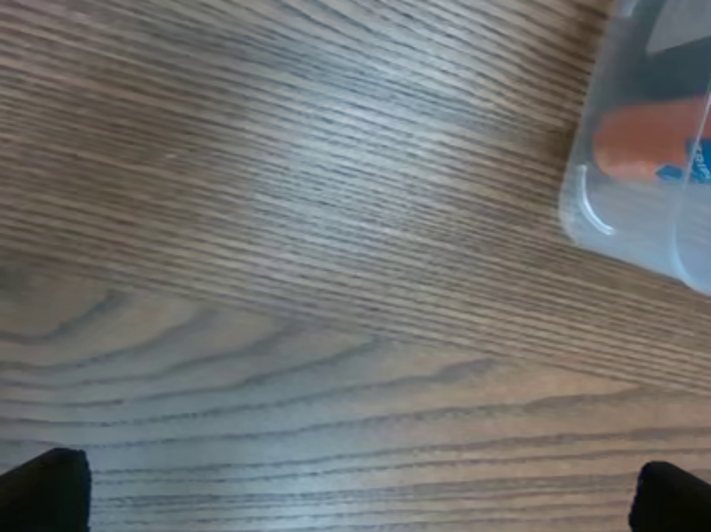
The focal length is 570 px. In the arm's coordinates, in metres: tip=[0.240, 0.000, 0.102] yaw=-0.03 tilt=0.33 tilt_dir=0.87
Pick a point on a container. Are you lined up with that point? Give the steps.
Container: at (690, 219)
Spot straight below the gripper: (291, 313)
Offset right in the image ≈ 0.095 m
Offset up in the image ≈ 0.040 m
Image right, in the arm's axes = (cos(yaw), sin(yaw)) = (cos(-0.03), sin(-0.03)) = (1.000, -0.030)
Image up, in the arm's axes = (-sin(yaw), cos(yaw)) = (0.030, 1.000)
Move = offset right * image right + offset up * image up = 0.095 * (1.000, -0.030) + 0.040 * (0.030, 1.000) = (0.096, 0.037) m
New position = tip + move = (0.240, 0.000) + (0.096, 0.037) = (0.336, 0.037) m
Distance to move = sqrt(0.096^2 + 0.037^2) = 0.103 m
Lined up (within 0.02 m)? 0.103 >= 0.02, so no
